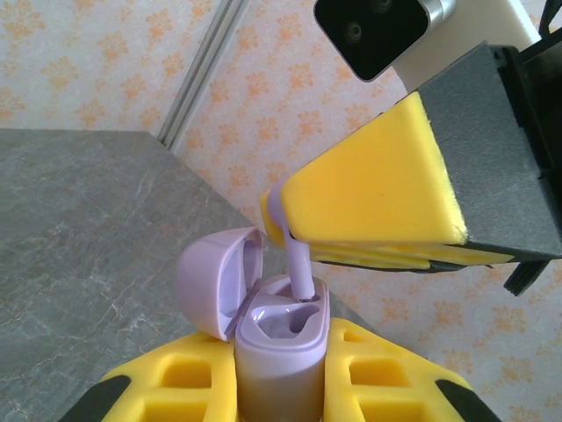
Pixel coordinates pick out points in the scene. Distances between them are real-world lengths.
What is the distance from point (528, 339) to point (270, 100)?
644mm

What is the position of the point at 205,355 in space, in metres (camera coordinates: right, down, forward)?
(-0.014, 0.029, 0.069)

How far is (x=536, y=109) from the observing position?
3.97 inches

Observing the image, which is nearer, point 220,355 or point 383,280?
point 220,355

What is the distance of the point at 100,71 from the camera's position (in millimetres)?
584

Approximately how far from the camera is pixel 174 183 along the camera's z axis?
2.165 feet

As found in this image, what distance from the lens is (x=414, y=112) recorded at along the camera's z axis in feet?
0.246

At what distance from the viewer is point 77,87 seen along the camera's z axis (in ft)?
1.869

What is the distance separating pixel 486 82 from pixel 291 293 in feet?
0.243

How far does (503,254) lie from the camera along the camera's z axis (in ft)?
0.271

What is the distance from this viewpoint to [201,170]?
81.1 centimetres

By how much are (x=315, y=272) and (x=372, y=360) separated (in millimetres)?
672

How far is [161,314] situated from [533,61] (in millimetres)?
405

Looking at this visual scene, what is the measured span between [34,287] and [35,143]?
0.918ft

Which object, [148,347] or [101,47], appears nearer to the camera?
[148,347]

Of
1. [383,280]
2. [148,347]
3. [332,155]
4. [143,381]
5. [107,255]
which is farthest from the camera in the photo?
[383,280]

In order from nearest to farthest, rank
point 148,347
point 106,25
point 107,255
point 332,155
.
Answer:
point 332,155, point 148,347, point 107,255, point 106,25

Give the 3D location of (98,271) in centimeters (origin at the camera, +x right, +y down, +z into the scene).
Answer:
(-20.9, 7.0, 40.4)

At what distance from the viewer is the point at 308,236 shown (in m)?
0.082

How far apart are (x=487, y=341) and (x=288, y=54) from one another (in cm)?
65.3

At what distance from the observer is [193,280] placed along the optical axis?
0.236 ft

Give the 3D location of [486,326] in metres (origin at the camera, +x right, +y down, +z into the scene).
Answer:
(0.375, 0.205, 0.613)

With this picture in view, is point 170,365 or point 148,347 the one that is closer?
point 170,365
